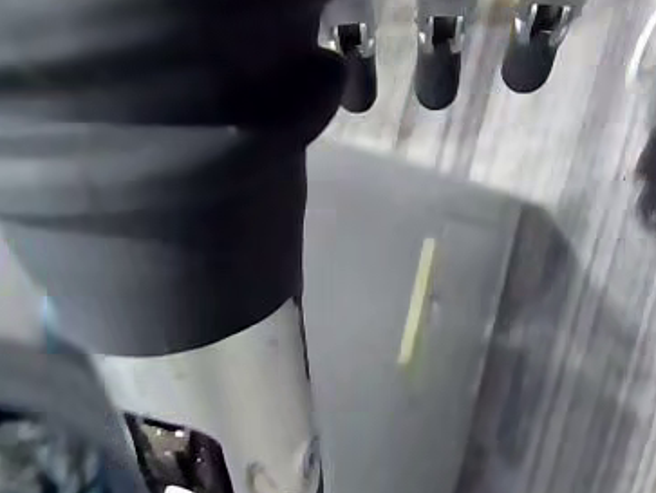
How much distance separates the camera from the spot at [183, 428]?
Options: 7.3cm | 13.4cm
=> 7.3cm
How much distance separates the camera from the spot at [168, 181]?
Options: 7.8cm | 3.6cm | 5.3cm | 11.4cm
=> 5.3cm
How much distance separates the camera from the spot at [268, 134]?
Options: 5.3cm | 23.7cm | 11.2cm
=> 5.3cm
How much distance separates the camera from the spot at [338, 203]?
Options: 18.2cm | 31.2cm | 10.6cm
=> 31.2cm
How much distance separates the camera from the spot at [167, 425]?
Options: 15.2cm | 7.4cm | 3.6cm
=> 7.4cm
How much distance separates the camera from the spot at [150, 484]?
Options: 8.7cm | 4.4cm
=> 8.7cm
